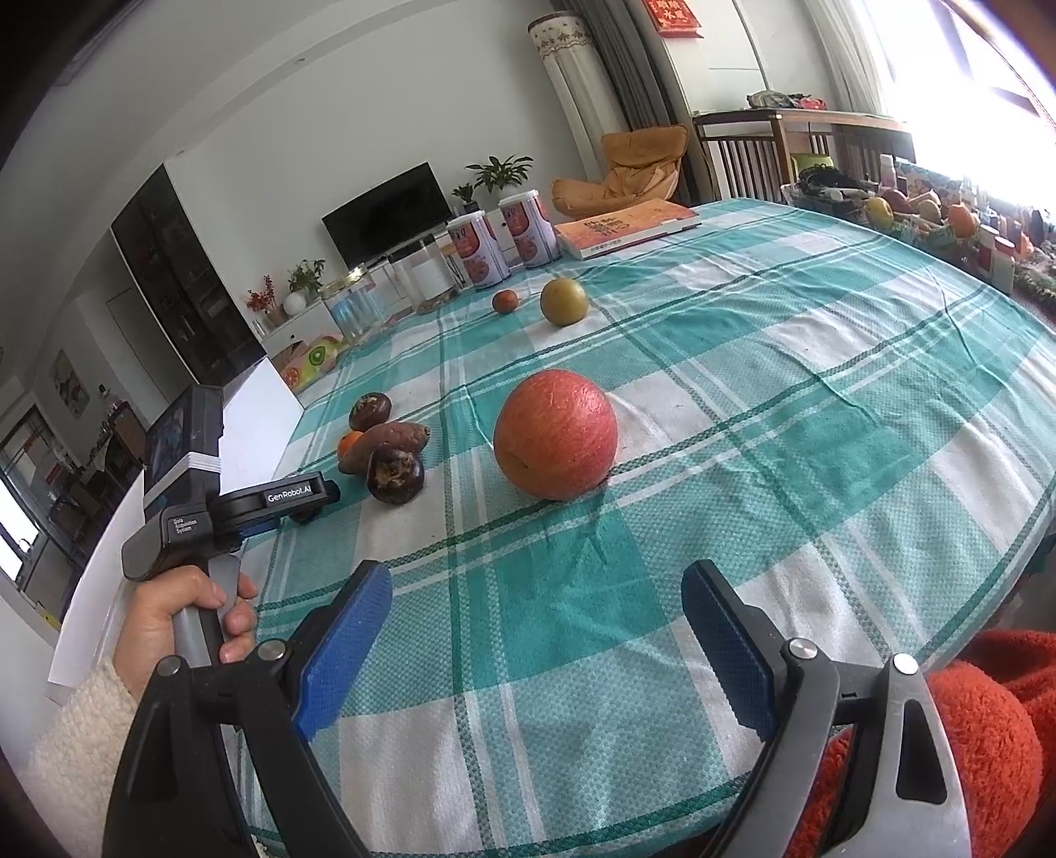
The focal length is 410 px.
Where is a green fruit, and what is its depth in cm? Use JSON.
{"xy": [562, 302], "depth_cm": 37.6}
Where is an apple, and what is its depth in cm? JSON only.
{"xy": [555, 430], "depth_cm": 19.4}
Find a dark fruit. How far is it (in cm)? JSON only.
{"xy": [394, 472], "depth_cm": 27.4}
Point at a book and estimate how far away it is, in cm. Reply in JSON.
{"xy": [602, 233], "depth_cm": 54.4}
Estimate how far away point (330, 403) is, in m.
0.495
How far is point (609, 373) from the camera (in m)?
0.309
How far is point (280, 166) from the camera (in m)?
1.998
